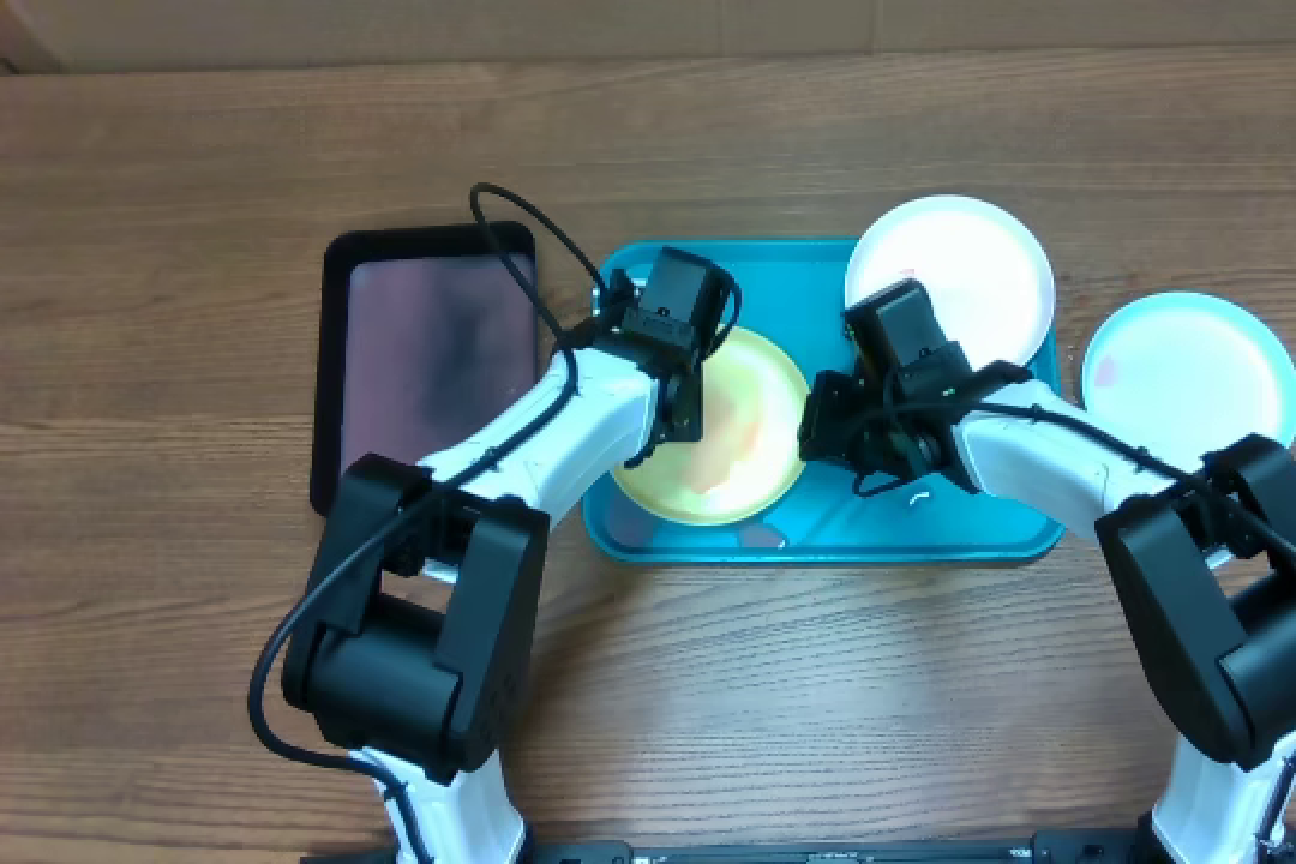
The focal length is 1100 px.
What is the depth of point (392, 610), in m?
0.50
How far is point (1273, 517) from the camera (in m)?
0.49
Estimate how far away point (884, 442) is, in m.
0.81
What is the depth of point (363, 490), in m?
0.48
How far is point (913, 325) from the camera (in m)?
0.74
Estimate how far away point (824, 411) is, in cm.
84.3
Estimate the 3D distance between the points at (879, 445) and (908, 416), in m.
0.08
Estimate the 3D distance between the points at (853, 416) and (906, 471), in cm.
7.2
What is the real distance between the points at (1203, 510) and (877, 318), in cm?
28.3
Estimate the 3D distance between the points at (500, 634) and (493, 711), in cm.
4.7
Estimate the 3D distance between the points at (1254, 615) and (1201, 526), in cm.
4.8
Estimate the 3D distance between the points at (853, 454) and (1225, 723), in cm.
41.1
